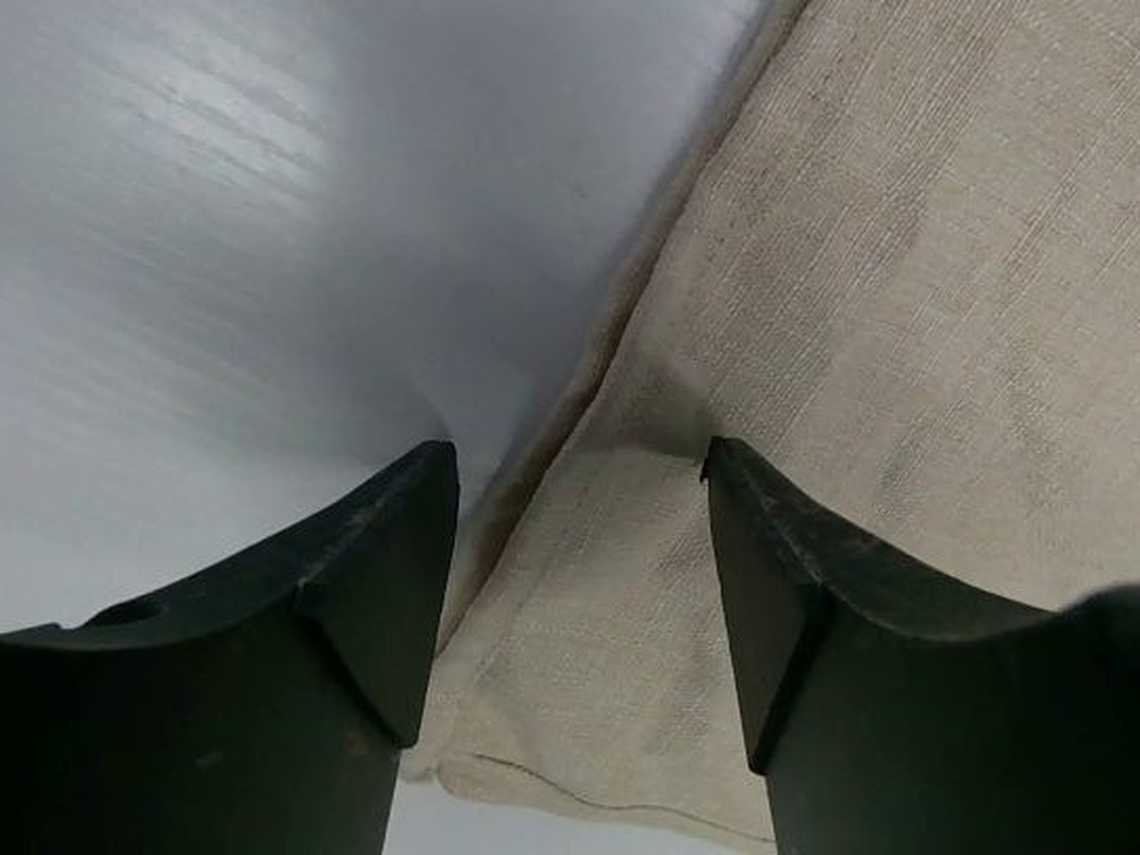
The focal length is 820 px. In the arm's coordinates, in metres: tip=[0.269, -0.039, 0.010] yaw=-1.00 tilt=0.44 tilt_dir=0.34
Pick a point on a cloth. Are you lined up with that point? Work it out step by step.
Cloth: pixel (965, 277)
Spot straight below the gripper: (580, 445)
Gap right in the picture ≈ 0.068 m
Gap up in the picture ≈ 0.030 m
Picture right, in the arm's axes = (cos(yaw), sin(yaw)) = (cos(-1.00), sin(-1.00)) = (0.540, -0.841)
Picture up, in the arm's axes = (-sin(yaw), cos(yaw)) = (0.841, 0.540)
Move = gap right × picture right + gap up × picture up = 0.068 × (0.540, -0.841) + 0.030 × (0.841, 0.540) = (0.062, -0.041) m
Target = tip + move = (0.269, -0.039) + (0.062, -0.041) = (0.331, -0.080) m
Length of the move = √(0.062² + (-0.041)²) = 0.074 m
Lined up (within 0.02 m)? 0.074 ≥ 0.02, so no
